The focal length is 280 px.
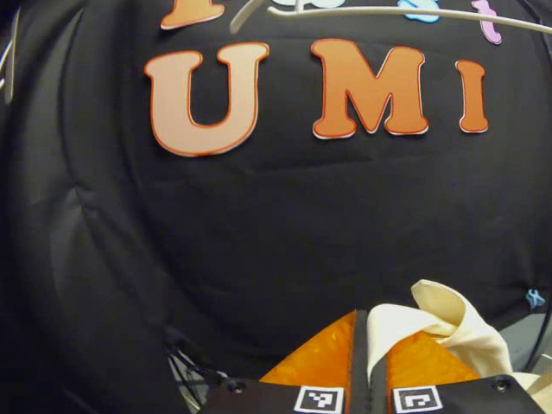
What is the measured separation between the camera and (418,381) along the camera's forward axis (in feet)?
0.23

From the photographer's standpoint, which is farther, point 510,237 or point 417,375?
point 510,237

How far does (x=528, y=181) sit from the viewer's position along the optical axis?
56.0cm

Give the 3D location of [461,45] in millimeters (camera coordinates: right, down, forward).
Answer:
(445, -486, 479)

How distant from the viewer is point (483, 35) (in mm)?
446

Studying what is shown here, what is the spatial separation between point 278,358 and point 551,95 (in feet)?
4.46

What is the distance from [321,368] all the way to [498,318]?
1.12 m

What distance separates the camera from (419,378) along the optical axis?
72mm

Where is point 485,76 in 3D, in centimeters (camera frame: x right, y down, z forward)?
(52.4, -39.8, 49.1)

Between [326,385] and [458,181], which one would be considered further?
[458,181]

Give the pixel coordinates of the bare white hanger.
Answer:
(421,1)

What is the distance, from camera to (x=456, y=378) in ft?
0.22

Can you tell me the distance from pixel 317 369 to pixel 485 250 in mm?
839

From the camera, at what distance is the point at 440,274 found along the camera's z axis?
0.71 meters

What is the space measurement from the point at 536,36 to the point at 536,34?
1.5cm

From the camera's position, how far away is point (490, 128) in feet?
1.78

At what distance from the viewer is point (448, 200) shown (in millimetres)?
624
